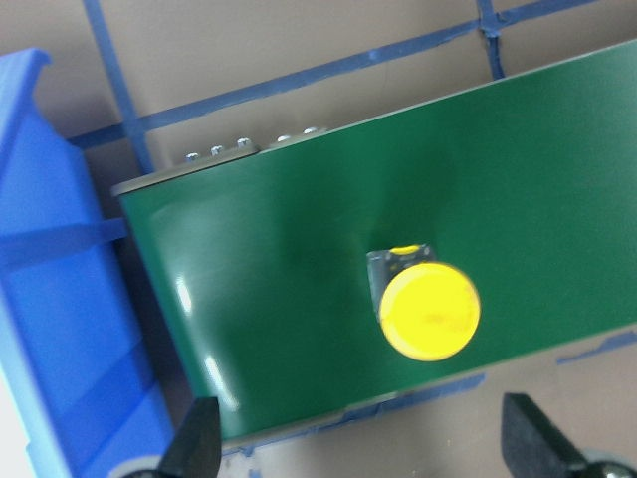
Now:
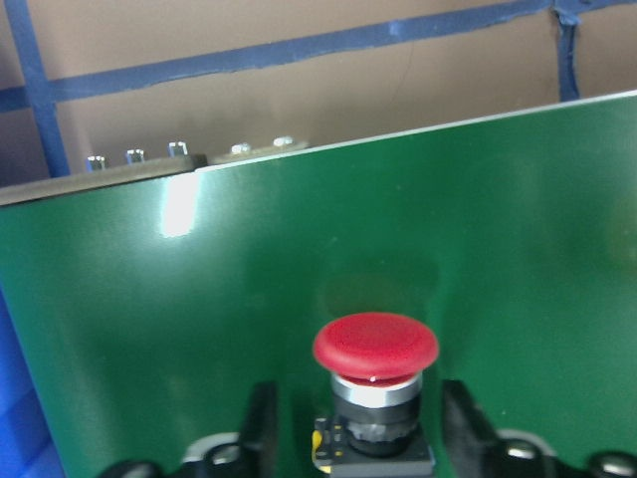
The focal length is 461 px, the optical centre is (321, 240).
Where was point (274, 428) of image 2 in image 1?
on the gripper
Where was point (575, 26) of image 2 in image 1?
[497, 37]
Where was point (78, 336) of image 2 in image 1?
[191, 270]
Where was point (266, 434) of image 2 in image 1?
on the gripper
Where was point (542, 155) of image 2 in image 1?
[475, 118]
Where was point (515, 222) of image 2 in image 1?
[464, 162]
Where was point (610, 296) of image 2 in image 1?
[535, 204]
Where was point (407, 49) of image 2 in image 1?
[383, 67]
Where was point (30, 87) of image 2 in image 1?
[126, 123]
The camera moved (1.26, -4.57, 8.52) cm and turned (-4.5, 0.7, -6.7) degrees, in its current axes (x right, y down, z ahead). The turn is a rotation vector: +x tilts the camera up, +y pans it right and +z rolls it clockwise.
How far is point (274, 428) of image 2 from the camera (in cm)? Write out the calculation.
In image 1: it moves with the camera, so can't triangulate
Depth ≈ 14.6 cm
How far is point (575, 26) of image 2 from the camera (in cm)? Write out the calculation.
In image 1: (497, 37)
Lens distortion: small
With the camera's turn undone = (497, 37) rotated by (4.5, -0.7, 6.7) degrees = (522, 16)
Parallax in x = 522 − 575 = -53 px
Pixels from centre = 522 − 321 = 201 px
Depth = (focal length × move right − pixels from centre × move ahead) / parallax = (461 × 1.26 − 201 × 8.52) / (-53) = (580.86 − 1712.52) / (-53) = -1131.66 / (-53) = 21.4 cm
